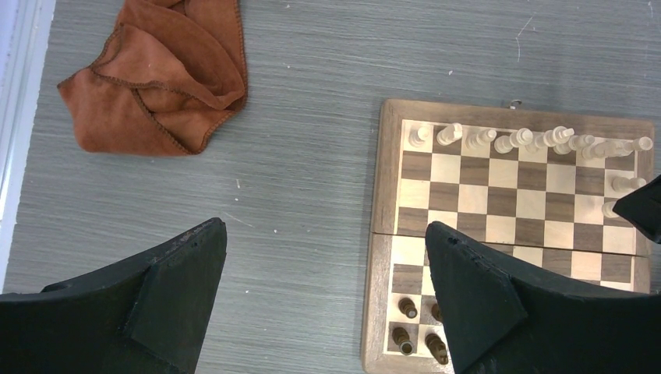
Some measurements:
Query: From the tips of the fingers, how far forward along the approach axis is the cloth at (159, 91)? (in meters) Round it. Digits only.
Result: 0.20
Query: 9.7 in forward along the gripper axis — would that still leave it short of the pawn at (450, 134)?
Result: No.
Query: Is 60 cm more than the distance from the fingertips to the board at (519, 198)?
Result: Yes.
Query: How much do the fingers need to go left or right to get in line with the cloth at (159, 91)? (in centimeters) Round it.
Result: left by 17
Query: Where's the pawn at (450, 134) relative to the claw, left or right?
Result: right
